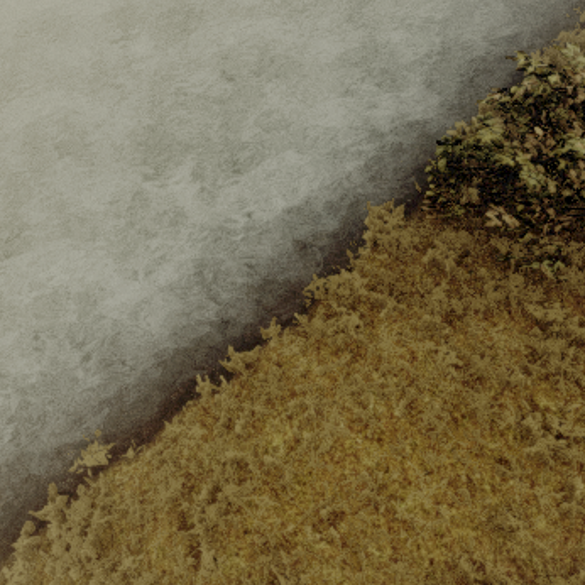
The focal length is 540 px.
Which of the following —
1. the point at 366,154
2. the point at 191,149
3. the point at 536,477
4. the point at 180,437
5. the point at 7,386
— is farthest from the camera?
the point at 191,149

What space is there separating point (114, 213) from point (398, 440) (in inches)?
265

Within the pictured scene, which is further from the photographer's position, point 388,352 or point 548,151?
point 388,352

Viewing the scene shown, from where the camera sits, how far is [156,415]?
28.5ft

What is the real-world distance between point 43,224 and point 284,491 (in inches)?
283

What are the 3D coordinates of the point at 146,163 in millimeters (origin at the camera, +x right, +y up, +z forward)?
(-3216, 2836, 11264)

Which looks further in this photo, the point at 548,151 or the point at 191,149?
the point at 191,149

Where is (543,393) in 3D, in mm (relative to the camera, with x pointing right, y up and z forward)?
(3278, -1241, 8302)

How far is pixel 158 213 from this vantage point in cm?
1061

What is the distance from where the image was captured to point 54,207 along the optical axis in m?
11.1

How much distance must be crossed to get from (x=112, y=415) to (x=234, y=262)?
3.26 meters

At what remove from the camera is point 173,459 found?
834 cm

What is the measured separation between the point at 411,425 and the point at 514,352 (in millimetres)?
1818

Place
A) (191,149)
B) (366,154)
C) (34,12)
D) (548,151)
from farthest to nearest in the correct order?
1. (34,12)
2. (191,149)
3. (366,154)
4. (548,151)

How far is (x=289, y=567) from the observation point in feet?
25.3

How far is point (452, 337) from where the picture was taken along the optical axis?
8482mm

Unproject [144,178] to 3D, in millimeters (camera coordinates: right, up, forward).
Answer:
(-3192, 2454, 11089)

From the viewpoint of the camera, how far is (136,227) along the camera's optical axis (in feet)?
34.6

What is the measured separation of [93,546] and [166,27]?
11.9 m

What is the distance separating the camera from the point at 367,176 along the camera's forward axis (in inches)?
403

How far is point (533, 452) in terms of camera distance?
7.81 m

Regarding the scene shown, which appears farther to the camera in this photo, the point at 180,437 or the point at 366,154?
the point at 366,154

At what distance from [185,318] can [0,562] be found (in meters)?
4.38
